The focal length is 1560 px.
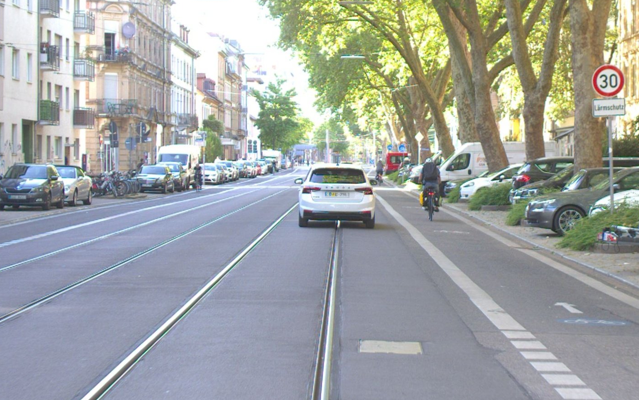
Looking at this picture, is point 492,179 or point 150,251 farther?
point 492,179

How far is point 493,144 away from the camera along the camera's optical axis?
6781 cm

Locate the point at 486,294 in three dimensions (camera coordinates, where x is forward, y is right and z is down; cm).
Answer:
(1795, 192, 108)

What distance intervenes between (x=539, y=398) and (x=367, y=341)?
9.87 feet

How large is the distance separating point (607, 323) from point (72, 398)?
683 cm

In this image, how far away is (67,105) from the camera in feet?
256

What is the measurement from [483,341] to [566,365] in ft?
4.76

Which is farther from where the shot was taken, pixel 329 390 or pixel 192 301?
pixel 192 301

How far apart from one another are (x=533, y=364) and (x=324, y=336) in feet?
7.01

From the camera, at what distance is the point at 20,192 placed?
48005 mm

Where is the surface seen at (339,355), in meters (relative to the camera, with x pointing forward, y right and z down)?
(12.00, 0.16, 1.18)

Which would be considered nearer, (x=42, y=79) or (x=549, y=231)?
(x=549, y=231)

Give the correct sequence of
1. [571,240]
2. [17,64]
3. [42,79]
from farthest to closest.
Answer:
1. [42,79]
2. [17,64]
3. [571,240]

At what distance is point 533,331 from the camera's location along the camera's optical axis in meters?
14.0

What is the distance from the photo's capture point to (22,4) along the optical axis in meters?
70.3

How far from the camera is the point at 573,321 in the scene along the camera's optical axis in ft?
49.5

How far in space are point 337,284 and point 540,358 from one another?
261 inches

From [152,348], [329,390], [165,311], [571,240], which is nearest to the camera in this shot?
[329,390]

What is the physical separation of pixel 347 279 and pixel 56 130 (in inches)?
2439

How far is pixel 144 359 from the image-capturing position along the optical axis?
11781 mm

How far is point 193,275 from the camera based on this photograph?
19.9 meters

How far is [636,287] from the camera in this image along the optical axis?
2002cm

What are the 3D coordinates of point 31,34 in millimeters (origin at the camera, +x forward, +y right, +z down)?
(72381, -13372, -7589)
